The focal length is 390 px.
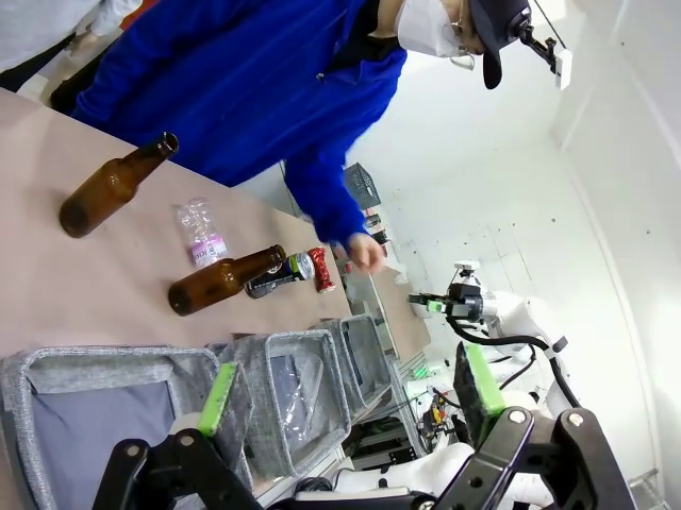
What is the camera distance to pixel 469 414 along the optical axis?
11.8 cm

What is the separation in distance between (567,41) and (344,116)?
2.332 metres

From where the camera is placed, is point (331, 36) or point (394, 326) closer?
point (331, 36)

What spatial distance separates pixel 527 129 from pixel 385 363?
2925mm

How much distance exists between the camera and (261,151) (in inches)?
29.43

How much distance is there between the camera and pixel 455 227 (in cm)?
352.3

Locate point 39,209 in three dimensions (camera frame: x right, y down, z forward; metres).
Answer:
(-0.362, -0.061, 0.361)

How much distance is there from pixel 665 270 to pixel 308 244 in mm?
2814

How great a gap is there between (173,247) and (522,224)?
3.354 m

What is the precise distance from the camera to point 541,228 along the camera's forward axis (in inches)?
127.32

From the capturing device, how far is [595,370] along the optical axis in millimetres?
2929

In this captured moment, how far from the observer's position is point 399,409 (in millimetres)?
1932

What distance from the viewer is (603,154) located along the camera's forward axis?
99.25 inches

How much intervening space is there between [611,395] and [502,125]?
2.683 meters

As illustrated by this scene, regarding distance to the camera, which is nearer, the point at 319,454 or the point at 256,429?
the point at 256,429

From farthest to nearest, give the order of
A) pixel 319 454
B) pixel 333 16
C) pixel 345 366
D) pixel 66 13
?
pixel 345 366
pixel 319 454
pixel 333 16
pixel 66 13

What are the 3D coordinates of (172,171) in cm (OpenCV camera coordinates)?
(-30.9, -16.4, 65.2)

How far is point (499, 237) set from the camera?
11.046 ft

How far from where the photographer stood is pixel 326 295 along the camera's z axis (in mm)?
1109

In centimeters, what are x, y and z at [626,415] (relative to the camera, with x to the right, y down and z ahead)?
(271.2, 147.8, 274.4)

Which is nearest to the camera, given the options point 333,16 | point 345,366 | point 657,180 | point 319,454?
point 333,16

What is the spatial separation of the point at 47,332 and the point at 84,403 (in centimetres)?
8.7

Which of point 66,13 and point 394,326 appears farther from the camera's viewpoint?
point 394,326
